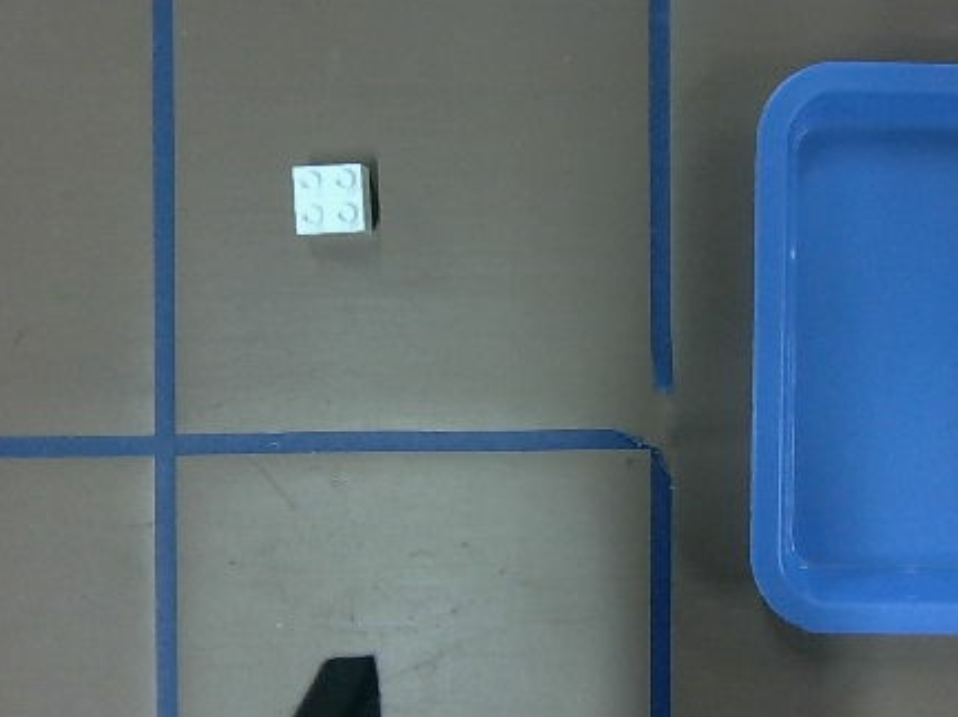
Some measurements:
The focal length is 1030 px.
### Relative to the gripper in the camera image, which side does the white block near <330, 193> leave unoccupied, right or left? Return JSON.
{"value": "right"}

### In the camera view, which side of the white block near <330, 193>, left or right, faces away from the gripper? Return JSON.
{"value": "left"}

